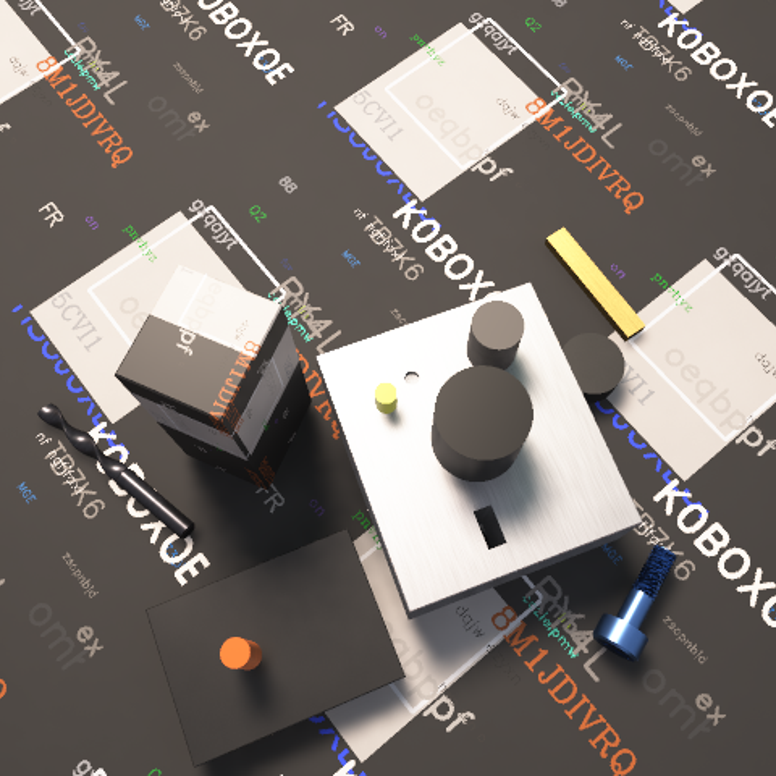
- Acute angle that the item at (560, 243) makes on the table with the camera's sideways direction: 56 degrees
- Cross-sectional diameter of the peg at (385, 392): 1.0 cm
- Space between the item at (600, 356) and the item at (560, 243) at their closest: 1.1 cm
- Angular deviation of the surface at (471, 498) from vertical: 90 degrees
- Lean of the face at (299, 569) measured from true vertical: 90 degrees
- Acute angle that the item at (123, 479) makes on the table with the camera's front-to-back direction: 49 degrees
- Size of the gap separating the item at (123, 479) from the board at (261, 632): 2.8 cm
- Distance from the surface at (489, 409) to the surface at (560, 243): 15.1 cm
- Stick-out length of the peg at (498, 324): 3.0 cm
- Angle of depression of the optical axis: 71 degrees
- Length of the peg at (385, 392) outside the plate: 1.5 cm
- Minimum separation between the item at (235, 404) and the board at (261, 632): 3.6 cm
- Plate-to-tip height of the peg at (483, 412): 3.9 cm
